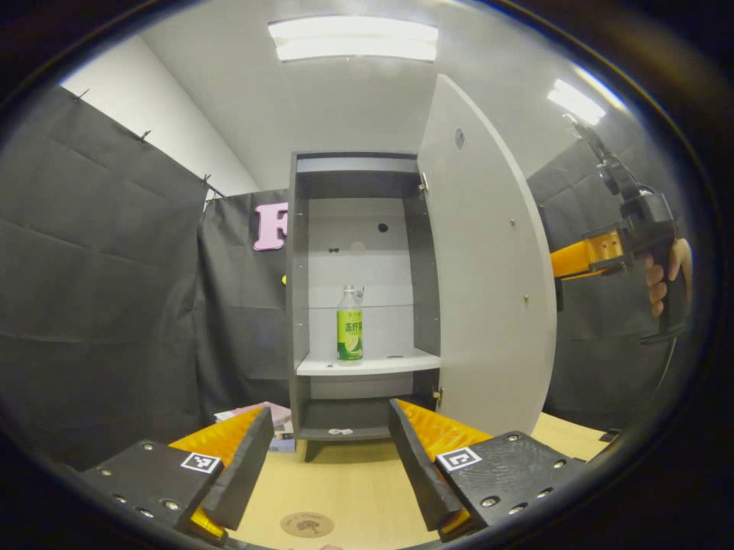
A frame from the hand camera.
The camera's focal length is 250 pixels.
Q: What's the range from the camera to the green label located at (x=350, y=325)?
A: Looking through the camera, the green label located at (x=350, y=325) is about 59.1 cm away.
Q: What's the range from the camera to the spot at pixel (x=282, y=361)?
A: Looking through the camera, the spot at pixel (x=282, y=361) is about 102.5 cm away.
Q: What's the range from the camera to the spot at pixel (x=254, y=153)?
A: Looking through the camera, the spot at pixel (x=254, y=153) is about 241.8 cm away.
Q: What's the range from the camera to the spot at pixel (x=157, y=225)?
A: Looking through the camera, the spot at pixel (x=157, y=225) is about 84.1 cm away.
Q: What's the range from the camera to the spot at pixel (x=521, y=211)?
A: Looking through the camera, the spot at pixel (x=521, y=211) is about 30.2 cm away.
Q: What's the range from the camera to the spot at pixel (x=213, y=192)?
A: Looking through the camera, the spot at pixel (x=213, y=192) is about 145.7 cm away.
